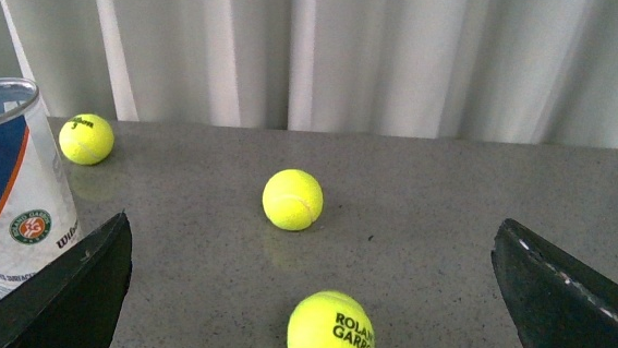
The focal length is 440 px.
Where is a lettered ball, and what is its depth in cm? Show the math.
Pixel: (86, 136)
Endpoints: (86, 115), (86, 164)
Size in the image = 164 - 115 = 49 px
Actual size ≈ 6.6 cm
Depth = focal length * actual size / size in the image = 440 * 6.6 / 49 = 59.3 cm
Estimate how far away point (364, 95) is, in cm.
68.5
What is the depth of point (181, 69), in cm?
69.1
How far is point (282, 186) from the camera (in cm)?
47.2
